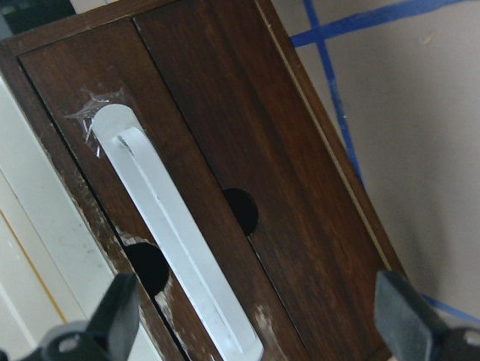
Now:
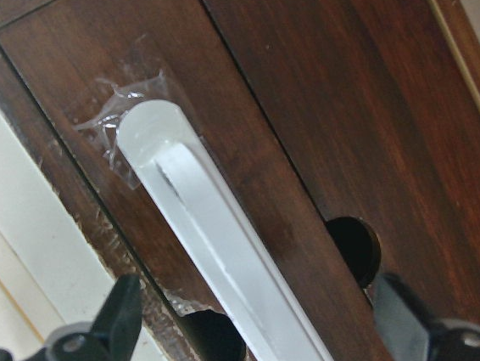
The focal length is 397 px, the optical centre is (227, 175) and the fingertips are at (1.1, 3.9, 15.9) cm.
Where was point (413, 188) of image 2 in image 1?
[277, 173]
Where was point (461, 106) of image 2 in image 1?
[306, 126]
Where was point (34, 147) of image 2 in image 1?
[37, 126]
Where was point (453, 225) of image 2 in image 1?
[304, 199]
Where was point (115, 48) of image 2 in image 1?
[94, 72]
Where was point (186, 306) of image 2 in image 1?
[130, 238]
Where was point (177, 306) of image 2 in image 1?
[124, 238]
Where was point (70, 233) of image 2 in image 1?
[55, 185]
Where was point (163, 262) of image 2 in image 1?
[116, 207]
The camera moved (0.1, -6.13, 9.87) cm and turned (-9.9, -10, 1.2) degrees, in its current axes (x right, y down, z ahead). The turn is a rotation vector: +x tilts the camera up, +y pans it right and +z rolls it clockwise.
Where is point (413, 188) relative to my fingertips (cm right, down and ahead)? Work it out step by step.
Same point in image 1: (277, 173)
Lens distortion: small
Without the rotation = (277, 173) rotated by (9.9, 10, -1.2) degrees = (351, 100)
Disparity in y = 100 − 188 = -88 px
Pixels from centre = 100 − 175 = -75 px
Depth = (focal length × move down − pixels from centre × move ahead) ÷ disparity = (397 × (-6.13) − (-75) × 9.87) ÷ (-88) = (-2433.61 − (-740.25)) ÷ (-88) = -1693.36 ÷ (-88) = 19.2 cm
Right of the camera = (x − centre x) × depth ÷ focal length = (413 − 227) × 19.2 ÷ 397 = 9.0 cm
Down from the camera = (y − centre y) × depth ÷ focal length = (188 − 175) × 19.2 ÷ 397 = 0.6 cm
From the fingertips = (right, down, depth) − fingertips = (9.0, 0.6, 19.2) − (1.1, 3.9, 15.9) = (7.9, -3.3, 3.3) cm
Is that point where the fingertips would close? no
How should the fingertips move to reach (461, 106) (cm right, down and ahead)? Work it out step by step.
Same point in image 1: (306, 126)
Lens distortion: small
Without the rotation = (306, 126) rotated by (9.9, 10, -1.2) degrees = (384, 47)
Disparity in x = 384 − 461 = -77 px
Pixels from centre = 384 − 227 = 157 px
Depth = (focal length × move right − pixels from centre × move ahead) ÷ disparity = (397 × 0.1 − 157 × 9.87) ÷ (-77) = (39.7 − 1549.59) ÷ (-77) = -1509.89 ÷ (-77) = 19.6 cm
Right of the camera = (x − centre x) × depth ÷ focal length = (461 − 227) × 19.6 ÷ 397 = 11.6 cm
Down from the camera = (y − centre y) × depth ÷ focal length = (106 − 175) × 19.6 ÷ 397 = -3.4 cm
From the fingertips = (right, down, depth) − fingertips = (11.6, -3.4, 19.6) − (1.1, 3.9, 15.9) = (10.5, -7.3, 3.7) cm
Is that point where the fingertips would close? no
